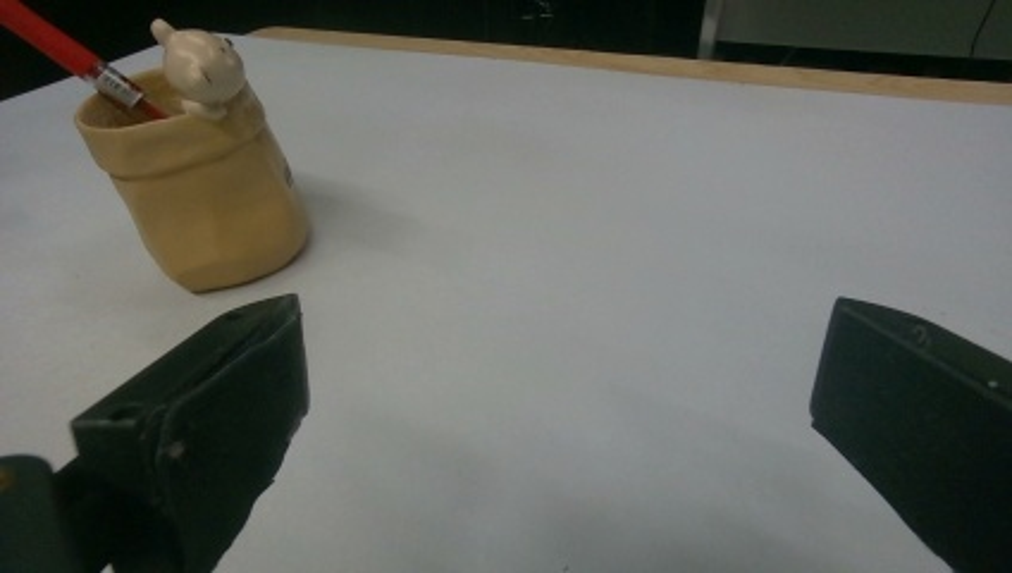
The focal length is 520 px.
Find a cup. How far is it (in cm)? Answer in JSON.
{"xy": [199, 182], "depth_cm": 20.6}
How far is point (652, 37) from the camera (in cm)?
162.5
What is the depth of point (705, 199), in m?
0.260
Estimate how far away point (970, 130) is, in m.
0.290
